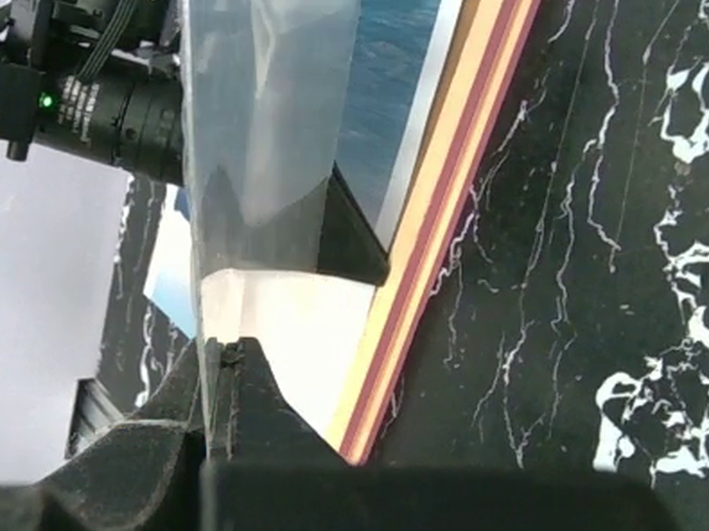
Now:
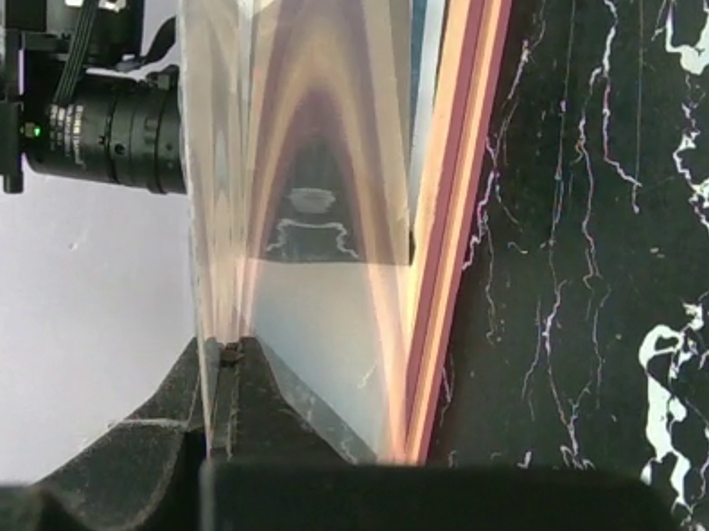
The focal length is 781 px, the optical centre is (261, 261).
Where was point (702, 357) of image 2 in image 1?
[656, 404]
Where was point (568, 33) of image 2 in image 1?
[568, 103]
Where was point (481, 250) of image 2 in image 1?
[450, 282]
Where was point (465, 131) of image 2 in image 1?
[455, 172]
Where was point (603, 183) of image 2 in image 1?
[583, 241]
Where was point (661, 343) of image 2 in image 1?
[619, 388]
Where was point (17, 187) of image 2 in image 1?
[21, 155]
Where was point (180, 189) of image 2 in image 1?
[178, 181]
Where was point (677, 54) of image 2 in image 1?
[671, 142]
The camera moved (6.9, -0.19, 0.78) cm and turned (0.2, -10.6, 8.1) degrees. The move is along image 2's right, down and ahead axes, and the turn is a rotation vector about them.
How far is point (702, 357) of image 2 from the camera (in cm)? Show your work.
Match in image 1: (656, 404)
Lens distortion: small
With the camera's turn undone = (656, 404) rotated by (-0.2, 10.6, -8.1) degrees = (878, 350)
Disparity in x = 878 - 702 = 176 px
Pixels from centre = 878 - 261 = 617 px
Depth = (focal length · move right - pixels from centre · move ahead) / disparity = (781 · 6.9 - 617 · 0.78) / 176 = (5388.9 - 481.26) / 176 = 4907.64 / 176 = 27.9 cm
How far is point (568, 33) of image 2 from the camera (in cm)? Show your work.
Match in image 1: (568, 103)
Lens distortion: small
With the camera's turn undone = (568, 103) rotated by (-0.2, 10.6, -8.1) degrees = (720, 35)
Disparity in x = 720 - 568 = 152 px
Pixels from centre = 720 - 261 = 459 px
Depth = (focal length · move right - pixels from centre · move ahead) / disparity = (781 · 6.9 - 459 · 0.78) / 152 = (5388.9 - 358.02) / 152 = 5030.88 / 152 = 33.1 cm
